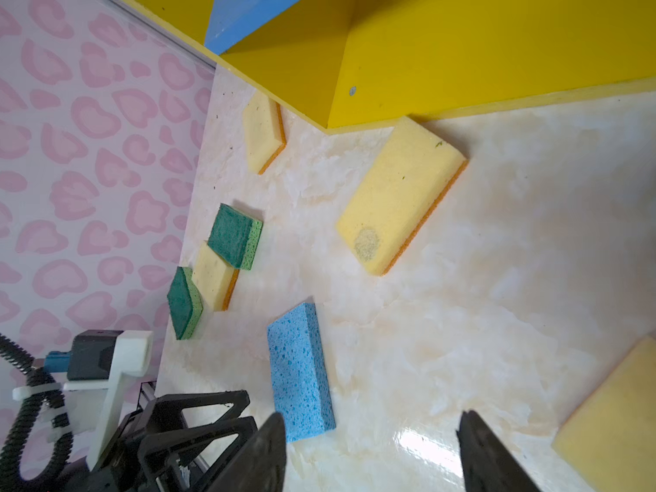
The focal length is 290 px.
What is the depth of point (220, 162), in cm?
55.6
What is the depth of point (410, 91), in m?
0.259
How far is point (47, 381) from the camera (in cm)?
20.8
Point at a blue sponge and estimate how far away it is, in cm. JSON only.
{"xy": [296, 357], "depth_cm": 30.5}
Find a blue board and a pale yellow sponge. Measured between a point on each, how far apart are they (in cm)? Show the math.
Blue board: at (238, 17), depth ~ 18.8 cm
Pale yellow sponge: at (418, 165), depth ~ 23.0 cm
Offset across the image ~ 14.5 cm
Depth offset = 23.0 - 18.8 = 4.2 cm
Distance = sqrt(offset across the image**2 + depth offset**2) = sqrt(14.5**2 + 4.2**2) = 15.1 cm
